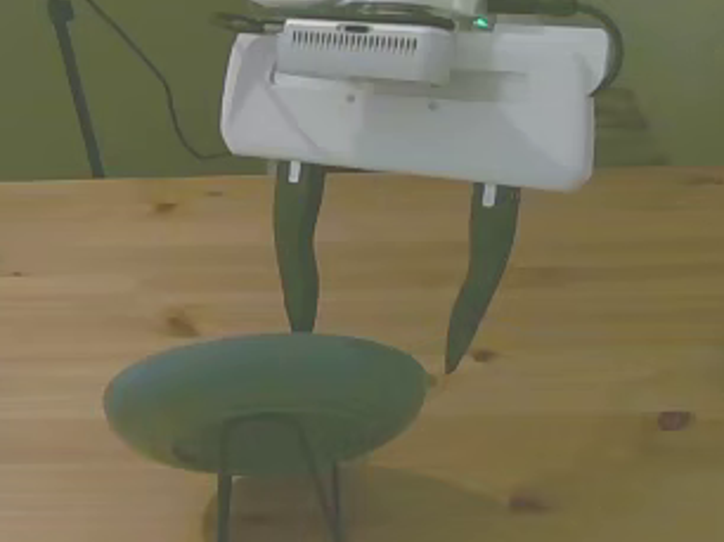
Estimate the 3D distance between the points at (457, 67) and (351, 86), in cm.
5.7
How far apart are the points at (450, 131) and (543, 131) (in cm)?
4.6
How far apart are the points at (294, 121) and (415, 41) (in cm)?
8.0
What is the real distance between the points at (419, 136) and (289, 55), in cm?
8.8
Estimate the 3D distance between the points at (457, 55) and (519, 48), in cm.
3.1
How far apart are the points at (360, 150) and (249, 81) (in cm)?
7.6
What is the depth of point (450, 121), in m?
0.460
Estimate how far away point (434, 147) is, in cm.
46.3
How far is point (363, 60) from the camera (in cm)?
48.0
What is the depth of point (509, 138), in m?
0.449
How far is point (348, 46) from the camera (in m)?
0.480
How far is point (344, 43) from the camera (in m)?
0.481
